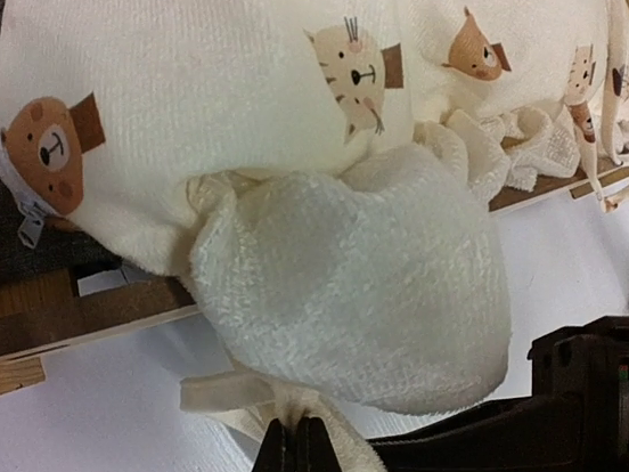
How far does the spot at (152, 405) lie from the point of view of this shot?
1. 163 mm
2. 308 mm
1
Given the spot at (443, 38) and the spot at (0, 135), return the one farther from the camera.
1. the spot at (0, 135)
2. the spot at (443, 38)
2
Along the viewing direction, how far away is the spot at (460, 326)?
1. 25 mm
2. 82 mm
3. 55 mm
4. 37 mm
2
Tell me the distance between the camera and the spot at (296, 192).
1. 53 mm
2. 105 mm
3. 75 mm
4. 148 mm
3
